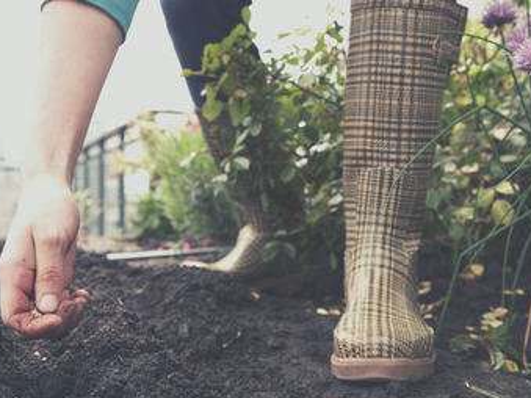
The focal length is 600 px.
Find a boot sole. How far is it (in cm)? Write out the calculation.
Position in the image: (382, 369)
Opposite edges: (332, 370), (434, 365)
Size in pixels = √((434 − 332)² + (370 − 365)²) = 102 px
Real size ≈ 10.0 cm
Depth = focal length × real size / size in pixels = 600 × 10.0 / 102 = 58.8 cm
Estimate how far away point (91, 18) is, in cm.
51.7
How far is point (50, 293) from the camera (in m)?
0.472
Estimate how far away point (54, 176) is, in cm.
50.2
